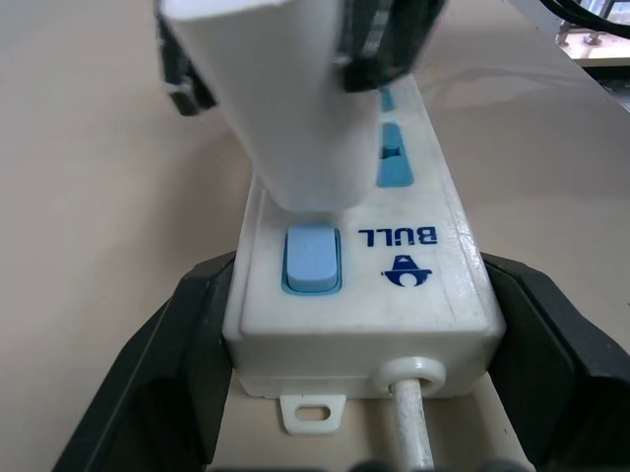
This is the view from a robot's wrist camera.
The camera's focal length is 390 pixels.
<question>Tell me how far into the scene the charger at (286, 109) sits, measured from the camera.
A) 29mm
B) 57mm</question>
<answer>B) 57mm</answer>
<question>How far is the charger at (286, 109) from the strip at (413, 285)?
A) 78mm
B) 46mm</question>
<answer>B) 46mm</answer>
<question>So how far away from us is the blue switch at (312, 258) in this picture?
A) 173mm
B) 350mm
C) 85mm</question>
<answer>C) 85mm</answer>
<question>Range to point (262, 303)?
A) 81mm
B) 165mm</question>
<answer>A) 81mm</answer>
<question>When you look at this picture and think about how far things are from the camera, which would you say is nearer, point (224, 176) or the strip at (413, 285)?
A) point (224, 176)
B) the strip at (413, 285)</question>
<answer>B) the strip at (413, 285)</answer>
<question>Distance of point (454, 389) from the lens?
A) 90mm
B) 131mm</question>
<answer>A) 90mm</answer>
<question>How far off is point (527, 82) from whoever took this picture?
A) 454mm
B) 209mm</question>
<answer>B) 209mm</answer>
